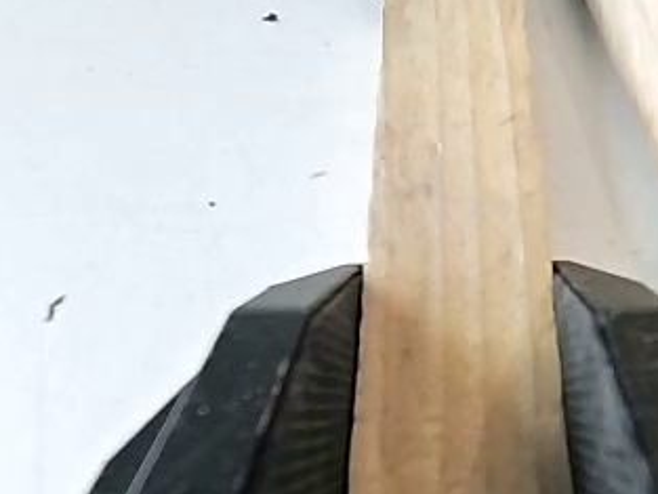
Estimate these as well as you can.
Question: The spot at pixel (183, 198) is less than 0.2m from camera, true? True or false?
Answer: true

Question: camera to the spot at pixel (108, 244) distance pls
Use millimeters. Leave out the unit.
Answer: 106

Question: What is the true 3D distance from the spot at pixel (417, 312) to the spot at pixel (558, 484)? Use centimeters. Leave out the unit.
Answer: 2.8

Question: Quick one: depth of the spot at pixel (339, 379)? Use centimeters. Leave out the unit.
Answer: 8.0

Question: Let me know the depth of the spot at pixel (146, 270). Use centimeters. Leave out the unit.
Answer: 10.3

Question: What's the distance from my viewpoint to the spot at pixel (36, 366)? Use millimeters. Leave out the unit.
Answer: 97

